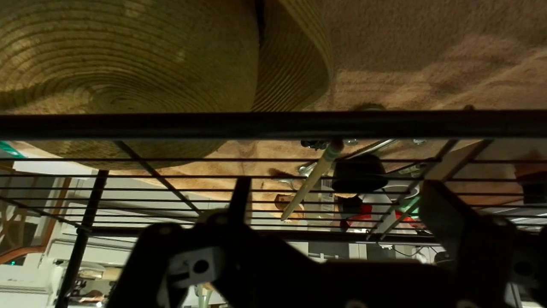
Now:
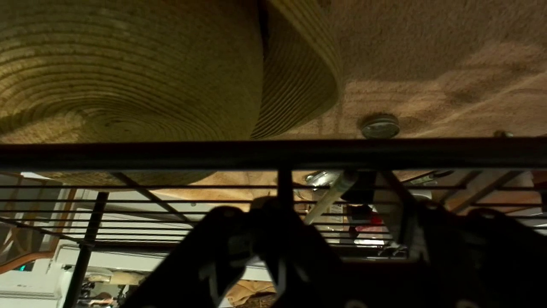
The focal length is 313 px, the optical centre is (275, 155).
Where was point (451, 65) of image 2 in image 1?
[435, 57]
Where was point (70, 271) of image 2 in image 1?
[62, 266]
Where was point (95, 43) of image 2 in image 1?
[107, 21]
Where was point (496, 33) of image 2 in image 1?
[475, 26]
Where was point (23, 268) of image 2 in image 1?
[14, 263]
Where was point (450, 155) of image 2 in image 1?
[424, 126]
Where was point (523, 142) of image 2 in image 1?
[488, 114]
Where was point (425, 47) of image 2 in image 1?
[411, 39]
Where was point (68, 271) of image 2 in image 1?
[60, 266]
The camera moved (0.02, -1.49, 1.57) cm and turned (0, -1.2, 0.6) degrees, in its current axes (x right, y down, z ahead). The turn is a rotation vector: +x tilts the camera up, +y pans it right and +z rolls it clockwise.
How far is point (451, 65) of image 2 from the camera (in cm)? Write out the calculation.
In image 1: (435, 57)
Lens distortion: small
Without the rotation = (435, 57) rotated by (0, 1.2, -0.6) degrees = (442, 54)
Disparity in y = 54 − 65 = -11 px
Pixels from centre = 54 − 155 = -101 px
Depth = (focal length × move down − pixels from centre × move ahead) ÷ disparity = (313 × (-1.49) − (-101) × 1.57) ÷ (-11) = (-466.37 − (-158.57)) ÷ (-11) = -307.8 ÷ (-11) = 28.0 cm
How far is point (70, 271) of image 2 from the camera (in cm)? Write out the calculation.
In image 1: (62, 266)
Lens distortion: small
Without the rotation = (62, 266) rotated by (0, 1.2, -0.6) degrees = (73, 267)
Disparity in y = 267 − 271 = -4 px, too small to triangulate
Depth by eye ≈ 144.6 cm
